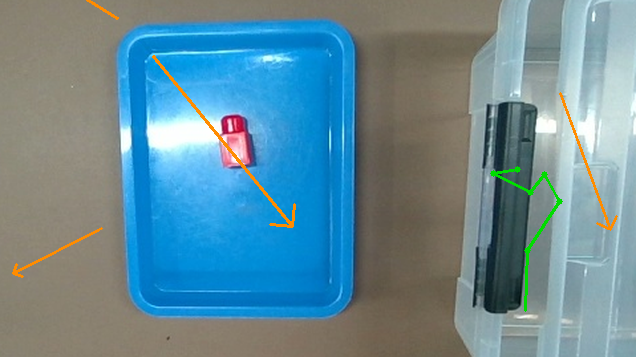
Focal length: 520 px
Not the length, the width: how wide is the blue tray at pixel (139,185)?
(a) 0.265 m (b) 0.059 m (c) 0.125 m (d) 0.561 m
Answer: (a) 0.265 m
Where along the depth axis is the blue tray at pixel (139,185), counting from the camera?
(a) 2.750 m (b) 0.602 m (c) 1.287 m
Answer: (b) 0.602 m
